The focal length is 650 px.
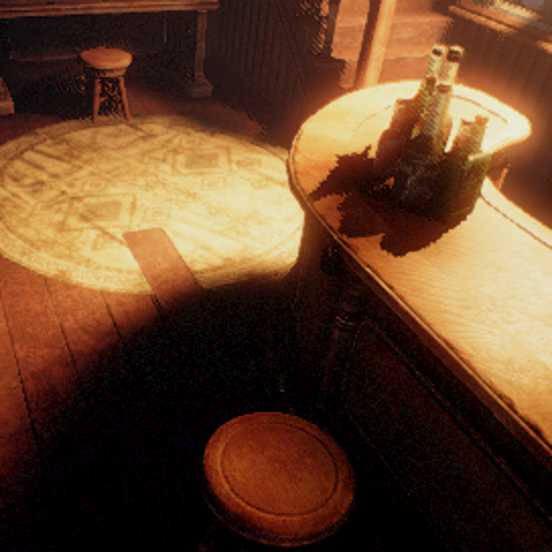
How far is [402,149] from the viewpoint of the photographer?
2435 millimetres

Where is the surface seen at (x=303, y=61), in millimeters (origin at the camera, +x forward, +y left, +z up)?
(5182, -170, 1630)

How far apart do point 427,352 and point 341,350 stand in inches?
17.0

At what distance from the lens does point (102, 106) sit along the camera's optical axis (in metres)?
5.30

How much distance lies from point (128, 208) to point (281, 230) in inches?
37.4

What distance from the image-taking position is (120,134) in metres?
4.84

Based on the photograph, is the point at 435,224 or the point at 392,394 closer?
the point at 392,394

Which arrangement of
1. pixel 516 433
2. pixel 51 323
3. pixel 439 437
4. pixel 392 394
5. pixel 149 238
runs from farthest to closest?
pixel 149 238 → pixel 51 323 → pixel 392 394 → pixel 439 437 → pixel 516 433

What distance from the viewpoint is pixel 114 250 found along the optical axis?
141 inches

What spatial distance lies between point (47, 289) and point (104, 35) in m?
3.12

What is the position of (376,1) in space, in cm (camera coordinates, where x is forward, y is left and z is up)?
(431, -59, 171)

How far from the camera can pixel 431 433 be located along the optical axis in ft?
6.38

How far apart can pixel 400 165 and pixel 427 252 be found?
34 centimetres

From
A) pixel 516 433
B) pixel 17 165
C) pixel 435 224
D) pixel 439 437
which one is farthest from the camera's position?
pixel 17 165

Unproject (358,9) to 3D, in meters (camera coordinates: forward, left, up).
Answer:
(5.40, -0.60, 2.08)

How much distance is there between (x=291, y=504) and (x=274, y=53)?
4.67 metres

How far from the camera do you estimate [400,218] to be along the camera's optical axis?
2.25 m

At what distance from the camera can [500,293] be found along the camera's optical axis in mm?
1959

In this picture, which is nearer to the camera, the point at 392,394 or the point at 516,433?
the point at 516,433

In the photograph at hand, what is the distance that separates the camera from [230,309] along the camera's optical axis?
10.9 ft

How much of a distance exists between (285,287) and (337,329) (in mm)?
1010

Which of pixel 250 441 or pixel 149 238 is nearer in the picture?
pixel 250 441

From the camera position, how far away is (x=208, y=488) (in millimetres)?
1585
